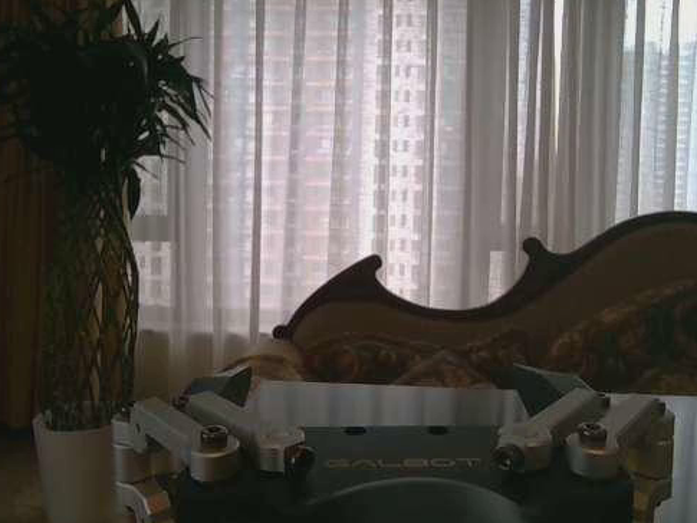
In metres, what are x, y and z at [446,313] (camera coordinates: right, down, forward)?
(0.334, 0.179, 1.941)

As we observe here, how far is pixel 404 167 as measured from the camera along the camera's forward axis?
2.501m

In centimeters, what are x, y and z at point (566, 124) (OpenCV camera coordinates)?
(96.3, -60.7, 246.4)

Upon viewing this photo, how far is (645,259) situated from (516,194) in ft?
2.446

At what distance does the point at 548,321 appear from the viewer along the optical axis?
1.867 meters

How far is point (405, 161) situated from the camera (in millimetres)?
2499

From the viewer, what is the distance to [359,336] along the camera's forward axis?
176.6 cm

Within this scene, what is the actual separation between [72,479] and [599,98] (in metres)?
2.523

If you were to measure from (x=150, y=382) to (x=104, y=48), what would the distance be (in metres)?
1.562

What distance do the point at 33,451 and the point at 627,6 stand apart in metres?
3.177

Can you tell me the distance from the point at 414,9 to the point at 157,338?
6.164ft

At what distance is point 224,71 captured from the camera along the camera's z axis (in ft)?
8.182

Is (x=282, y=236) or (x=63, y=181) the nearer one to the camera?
(x=63, y=181)

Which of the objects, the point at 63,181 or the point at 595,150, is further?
the point at 595,150

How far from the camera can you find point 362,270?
1.968 meters

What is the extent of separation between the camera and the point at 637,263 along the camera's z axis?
1.861m

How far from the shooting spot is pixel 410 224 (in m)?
2.519

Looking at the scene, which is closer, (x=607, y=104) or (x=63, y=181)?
(x=63, y=181)

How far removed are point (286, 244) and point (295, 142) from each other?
456 millimetres

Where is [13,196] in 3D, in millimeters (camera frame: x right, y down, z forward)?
(-1418, -278, 2386)

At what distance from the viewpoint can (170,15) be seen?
2.482 metres
